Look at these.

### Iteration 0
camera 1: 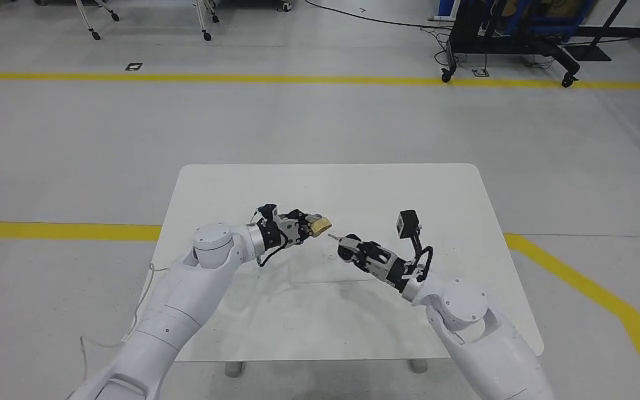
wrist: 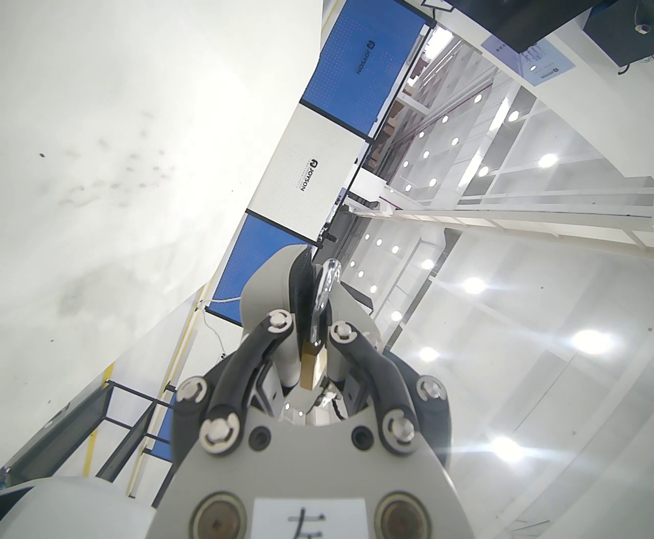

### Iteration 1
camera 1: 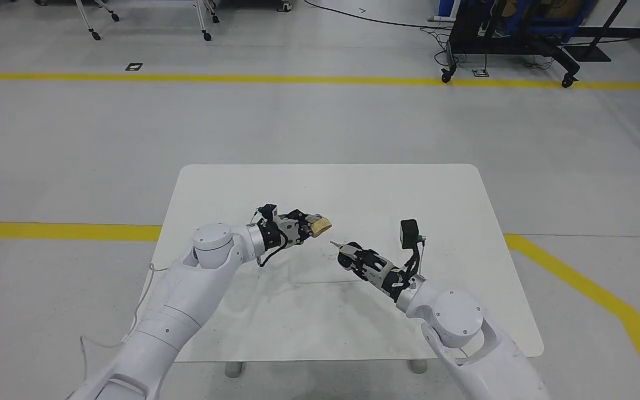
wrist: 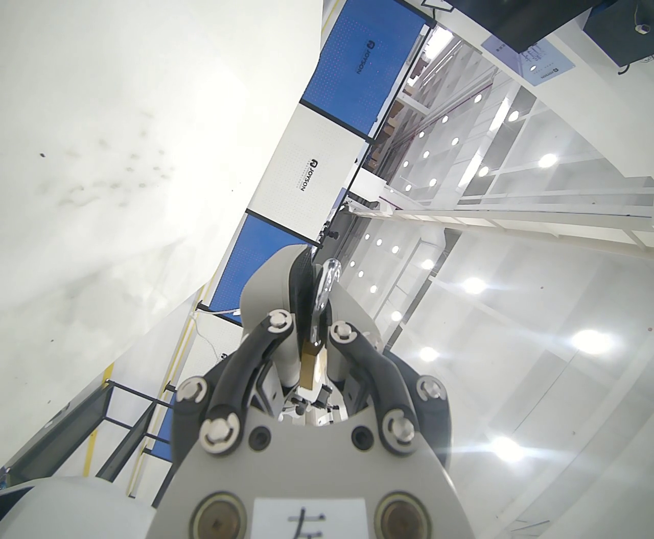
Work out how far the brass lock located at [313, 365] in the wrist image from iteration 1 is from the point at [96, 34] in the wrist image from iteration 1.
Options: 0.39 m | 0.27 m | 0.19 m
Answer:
0.19 m
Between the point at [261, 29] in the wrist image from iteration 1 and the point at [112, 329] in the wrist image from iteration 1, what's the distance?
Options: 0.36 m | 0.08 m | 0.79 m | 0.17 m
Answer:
0.36 m
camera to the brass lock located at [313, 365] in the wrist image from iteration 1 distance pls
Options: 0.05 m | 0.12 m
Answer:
0.12 m
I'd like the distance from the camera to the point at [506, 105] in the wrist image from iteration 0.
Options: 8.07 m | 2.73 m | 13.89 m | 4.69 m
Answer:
4.69 m
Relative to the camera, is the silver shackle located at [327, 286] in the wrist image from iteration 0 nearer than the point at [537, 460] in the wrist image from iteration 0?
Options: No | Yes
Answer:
Yes
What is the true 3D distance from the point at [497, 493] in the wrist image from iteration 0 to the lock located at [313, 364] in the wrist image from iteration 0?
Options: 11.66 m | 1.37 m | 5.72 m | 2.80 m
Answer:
5.72 m
